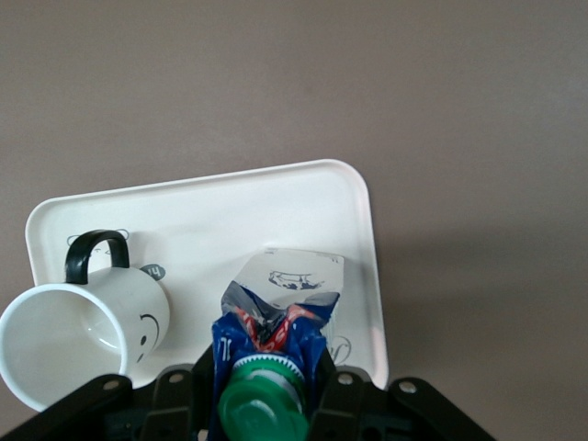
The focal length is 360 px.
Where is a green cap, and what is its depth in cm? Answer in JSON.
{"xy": [262, 400], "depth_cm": 11.3}
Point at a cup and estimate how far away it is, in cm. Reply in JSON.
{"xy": [93, 325], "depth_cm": 32.0}
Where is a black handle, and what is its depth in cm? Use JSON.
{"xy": [80, 250], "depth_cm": 25.5}
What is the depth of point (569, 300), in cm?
30.9
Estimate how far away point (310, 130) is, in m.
0.310
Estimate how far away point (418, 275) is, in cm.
31.5
